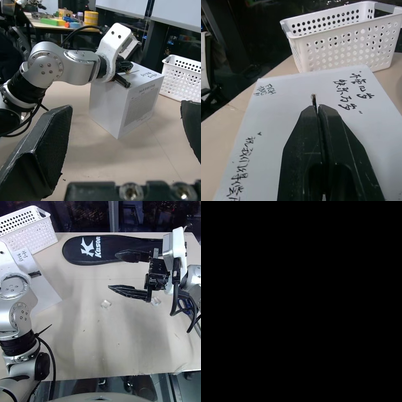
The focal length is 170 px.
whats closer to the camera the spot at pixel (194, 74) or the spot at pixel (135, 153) The spot at pixel (135, 153).
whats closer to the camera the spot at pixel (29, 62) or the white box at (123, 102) The spot at pixel (29, 62).
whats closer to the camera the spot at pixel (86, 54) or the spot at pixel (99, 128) The spot at pixel (86, 54).
